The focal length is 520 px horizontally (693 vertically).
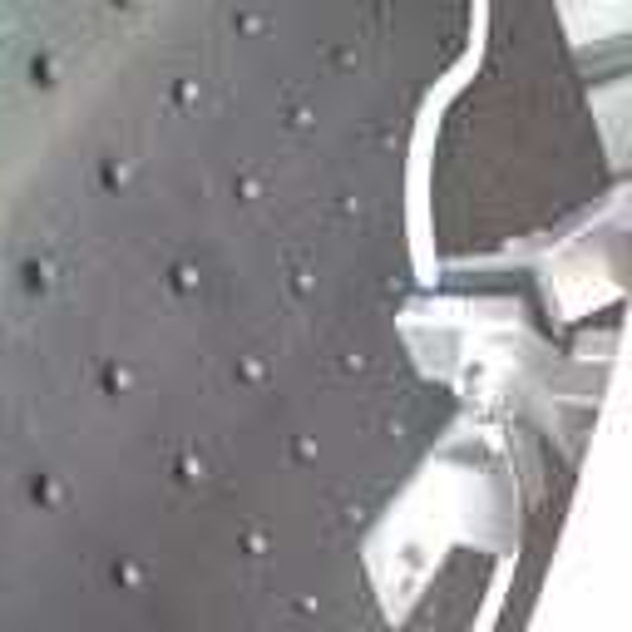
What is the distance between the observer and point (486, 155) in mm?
198

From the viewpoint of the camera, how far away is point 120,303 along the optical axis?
112mm

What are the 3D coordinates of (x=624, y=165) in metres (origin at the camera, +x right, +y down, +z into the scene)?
(0.533, -0.191, 0.767)

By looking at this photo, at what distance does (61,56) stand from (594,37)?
1.121m

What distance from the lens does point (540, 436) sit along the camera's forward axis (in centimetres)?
22.1

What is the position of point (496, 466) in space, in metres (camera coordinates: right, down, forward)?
(0.057, 0.035, 0.151)

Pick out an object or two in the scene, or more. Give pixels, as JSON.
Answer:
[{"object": "cable", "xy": [432, 175]}]

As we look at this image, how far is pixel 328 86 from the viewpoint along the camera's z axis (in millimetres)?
150

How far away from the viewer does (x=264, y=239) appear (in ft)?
0.445

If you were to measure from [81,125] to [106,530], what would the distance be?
0.069 m

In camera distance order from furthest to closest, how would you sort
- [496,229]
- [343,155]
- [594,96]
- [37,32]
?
[594,96], [496,229], [343,155], [37,32]

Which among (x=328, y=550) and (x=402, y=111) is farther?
(x=402, y=111)

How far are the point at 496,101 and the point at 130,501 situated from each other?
0.182 meters

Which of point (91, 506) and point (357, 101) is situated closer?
point (91, 506)

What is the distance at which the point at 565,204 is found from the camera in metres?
0.241

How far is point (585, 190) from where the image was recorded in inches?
10.15

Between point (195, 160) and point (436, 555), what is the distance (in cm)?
12.6

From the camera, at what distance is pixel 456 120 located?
0.613 feet
